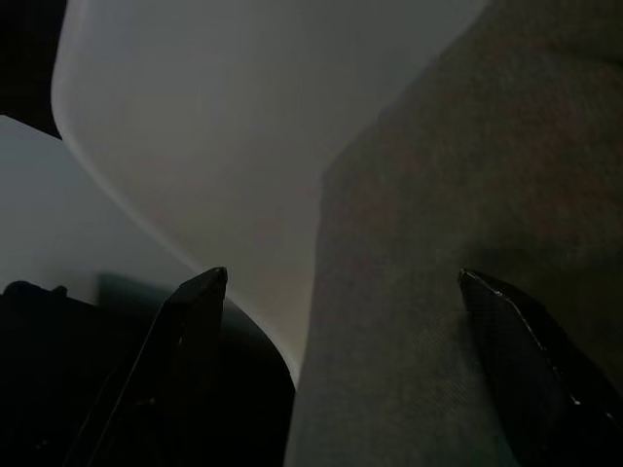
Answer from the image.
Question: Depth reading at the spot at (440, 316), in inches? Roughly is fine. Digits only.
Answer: 5

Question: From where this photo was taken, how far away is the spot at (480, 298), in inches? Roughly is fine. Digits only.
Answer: 4

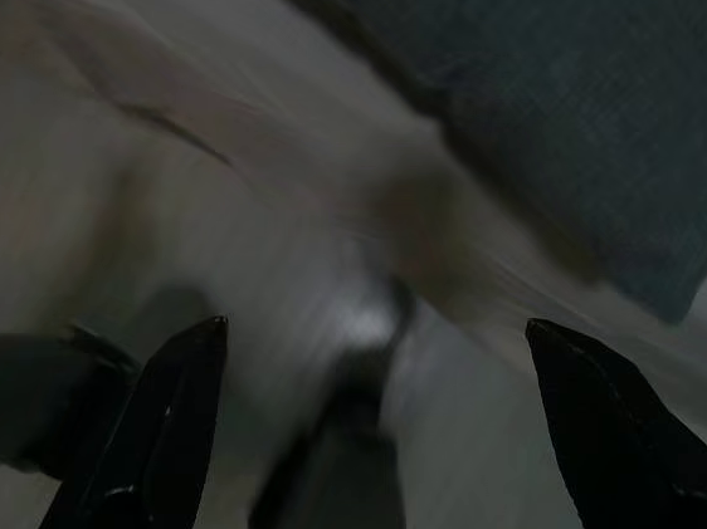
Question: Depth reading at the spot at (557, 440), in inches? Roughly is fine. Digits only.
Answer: 4

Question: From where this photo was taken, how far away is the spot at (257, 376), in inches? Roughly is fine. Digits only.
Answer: 26

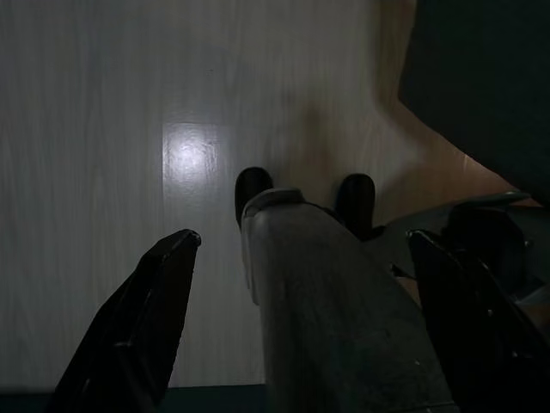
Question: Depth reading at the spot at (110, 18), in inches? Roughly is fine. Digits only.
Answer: 21

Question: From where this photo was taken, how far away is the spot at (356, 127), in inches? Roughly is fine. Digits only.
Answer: 24

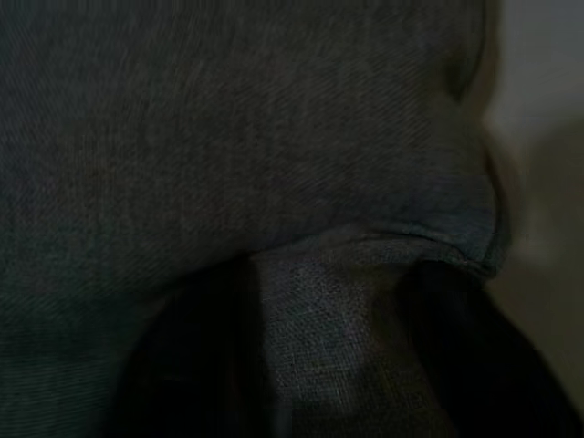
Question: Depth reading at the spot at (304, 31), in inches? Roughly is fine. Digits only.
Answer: 3

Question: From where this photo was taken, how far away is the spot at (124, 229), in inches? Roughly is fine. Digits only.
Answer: 3

